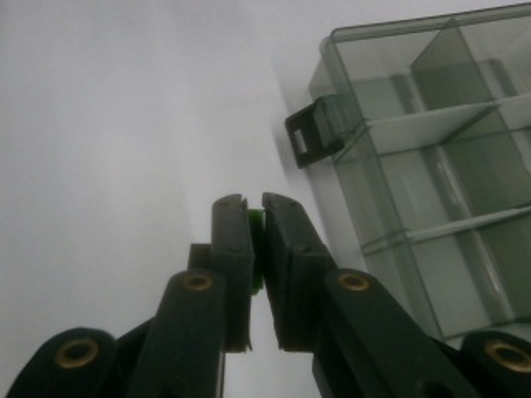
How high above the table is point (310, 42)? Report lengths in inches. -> about 0.0 inches
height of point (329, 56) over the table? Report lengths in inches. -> about 1.5 inches
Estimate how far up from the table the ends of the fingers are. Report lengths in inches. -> about 2.5 inches
